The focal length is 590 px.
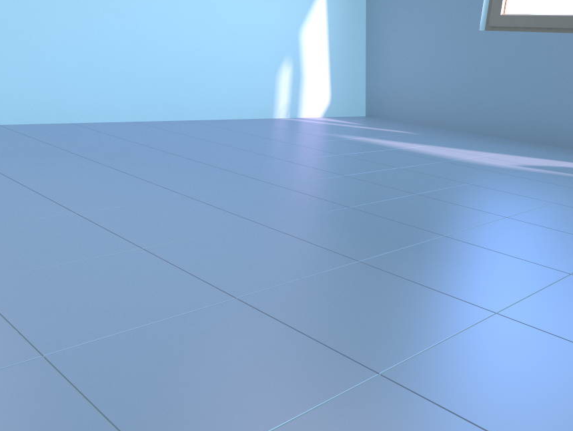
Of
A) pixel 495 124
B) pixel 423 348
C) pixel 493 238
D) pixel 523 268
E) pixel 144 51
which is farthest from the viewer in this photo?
pixel 495 124

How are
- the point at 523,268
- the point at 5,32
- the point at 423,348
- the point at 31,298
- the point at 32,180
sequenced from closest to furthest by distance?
the point at 423,348 < the point at 31,298 < the point at 523,268 < the point at 32,180 < the point at 5,32

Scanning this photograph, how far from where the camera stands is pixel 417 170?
8.82ft

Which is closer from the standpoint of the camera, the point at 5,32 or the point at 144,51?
the point at 5,32

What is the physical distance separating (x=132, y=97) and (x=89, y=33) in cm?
44

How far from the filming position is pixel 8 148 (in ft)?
8.18

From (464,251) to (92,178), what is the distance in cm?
127

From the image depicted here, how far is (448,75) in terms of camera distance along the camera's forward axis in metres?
4.38

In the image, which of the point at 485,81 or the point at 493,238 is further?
the point at 485,81

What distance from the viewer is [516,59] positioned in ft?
13.2

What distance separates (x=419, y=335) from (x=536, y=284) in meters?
0.45

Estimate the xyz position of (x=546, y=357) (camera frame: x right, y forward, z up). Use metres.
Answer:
(0.45, 1.03, -0.25)

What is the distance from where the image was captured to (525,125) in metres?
4.03

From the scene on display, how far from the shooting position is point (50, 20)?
3.12 meters

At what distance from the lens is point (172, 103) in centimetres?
373

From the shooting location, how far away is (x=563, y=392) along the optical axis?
93cm

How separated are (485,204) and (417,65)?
2.68m

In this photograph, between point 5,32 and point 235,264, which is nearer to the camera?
point 235,264

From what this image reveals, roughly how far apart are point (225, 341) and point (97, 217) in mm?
784

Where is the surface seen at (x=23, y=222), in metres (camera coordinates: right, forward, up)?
(-0.69, 1.53, -0.02)

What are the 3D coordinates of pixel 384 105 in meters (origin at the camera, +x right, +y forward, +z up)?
(0.80, 4.82, 0.90)

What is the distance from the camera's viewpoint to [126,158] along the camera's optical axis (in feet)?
8.11

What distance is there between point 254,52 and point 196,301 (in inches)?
125
